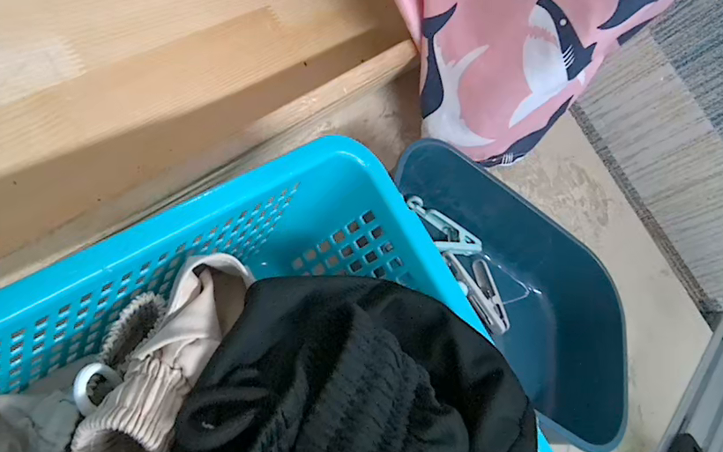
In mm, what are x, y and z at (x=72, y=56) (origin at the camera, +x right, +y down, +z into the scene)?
(-188, -103, 357)

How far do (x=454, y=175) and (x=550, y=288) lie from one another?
14.0 cm

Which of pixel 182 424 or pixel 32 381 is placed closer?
pixel 182 424

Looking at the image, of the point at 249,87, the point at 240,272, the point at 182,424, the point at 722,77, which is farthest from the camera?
the point at 722,77

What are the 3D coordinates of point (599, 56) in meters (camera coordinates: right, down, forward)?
(0.155, -0.108, 0.414)

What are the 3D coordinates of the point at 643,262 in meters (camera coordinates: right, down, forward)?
(0.295, 0.033, 0.684)

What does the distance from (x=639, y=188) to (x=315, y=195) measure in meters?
0.510

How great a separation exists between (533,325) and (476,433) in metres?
0.250

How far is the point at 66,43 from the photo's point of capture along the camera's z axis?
0.356m

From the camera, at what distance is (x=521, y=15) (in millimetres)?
426

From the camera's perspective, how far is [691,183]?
0.690 meters

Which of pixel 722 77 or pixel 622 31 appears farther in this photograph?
pixel 722 77

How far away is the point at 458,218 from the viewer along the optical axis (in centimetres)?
49.8

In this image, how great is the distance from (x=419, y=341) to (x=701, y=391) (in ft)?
1.510

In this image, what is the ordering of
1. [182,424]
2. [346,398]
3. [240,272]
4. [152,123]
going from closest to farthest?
[182,424]
[346,398]
[240,272]
[152,123]

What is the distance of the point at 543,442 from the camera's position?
34.3 centimetres

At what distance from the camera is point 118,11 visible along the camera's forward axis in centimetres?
38.4

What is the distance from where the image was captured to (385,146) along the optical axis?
50.2cm

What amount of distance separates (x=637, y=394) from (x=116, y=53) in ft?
1.762

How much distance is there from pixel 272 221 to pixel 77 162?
125 millimetres

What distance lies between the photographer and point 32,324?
0.747 ft

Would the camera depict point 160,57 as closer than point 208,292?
No

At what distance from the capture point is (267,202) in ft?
1.031
